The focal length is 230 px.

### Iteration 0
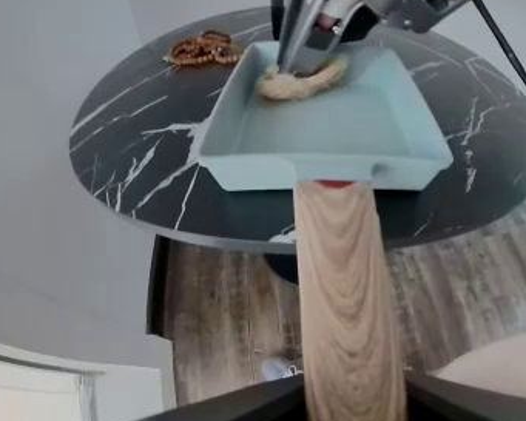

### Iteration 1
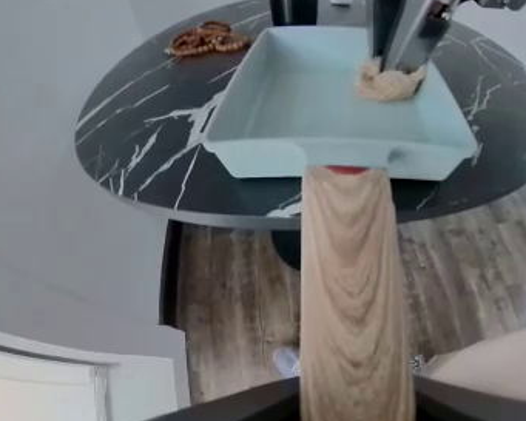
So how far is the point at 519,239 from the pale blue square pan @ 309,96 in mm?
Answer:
The distance is about 1193 mm.
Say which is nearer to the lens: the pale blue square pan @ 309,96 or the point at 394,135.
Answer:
The point at 394,135 is nearer the lens.
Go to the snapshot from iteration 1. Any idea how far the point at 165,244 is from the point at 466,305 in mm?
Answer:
Somewhere around 1202 mm.
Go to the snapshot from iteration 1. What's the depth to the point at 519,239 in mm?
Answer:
Roughly 631 mm from the viewpoint.
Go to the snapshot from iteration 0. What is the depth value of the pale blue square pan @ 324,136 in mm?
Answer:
Its depth is about 189 mm.
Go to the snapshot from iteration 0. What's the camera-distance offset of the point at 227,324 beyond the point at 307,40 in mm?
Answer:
It's 637 mm deeper.
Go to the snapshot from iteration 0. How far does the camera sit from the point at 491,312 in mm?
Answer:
The depth is 562 mm.
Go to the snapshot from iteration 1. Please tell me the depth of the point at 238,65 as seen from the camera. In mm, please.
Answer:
I'd estimate 283 mm.
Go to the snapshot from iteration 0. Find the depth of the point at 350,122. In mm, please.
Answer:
195 mm, roughly.
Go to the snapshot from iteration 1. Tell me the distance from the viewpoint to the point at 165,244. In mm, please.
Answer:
Roughly 964 mm from the viewpoint.
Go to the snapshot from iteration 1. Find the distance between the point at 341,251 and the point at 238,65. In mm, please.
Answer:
Around 283 mm, point to point.
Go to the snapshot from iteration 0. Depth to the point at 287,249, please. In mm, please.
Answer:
Maybe 146 mm.
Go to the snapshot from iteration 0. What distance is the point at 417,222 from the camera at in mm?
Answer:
Close to 133 mm.
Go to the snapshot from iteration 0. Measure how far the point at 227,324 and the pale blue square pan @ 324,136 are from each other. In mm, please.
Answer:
796 mm
